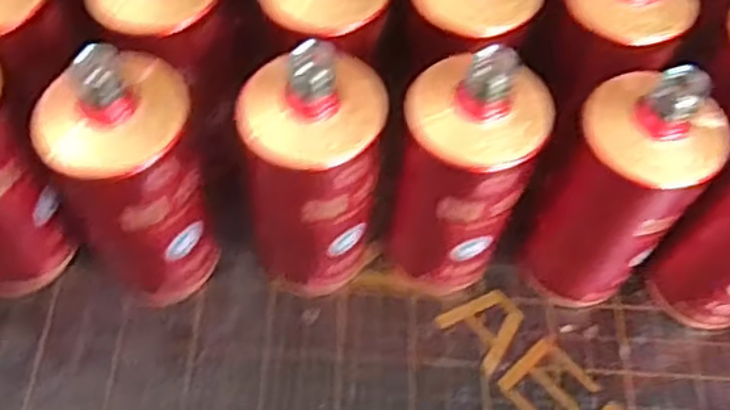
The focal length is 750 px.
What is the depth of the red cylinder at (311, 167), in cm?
47.9
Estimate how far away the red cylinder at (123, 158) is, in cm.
47.1
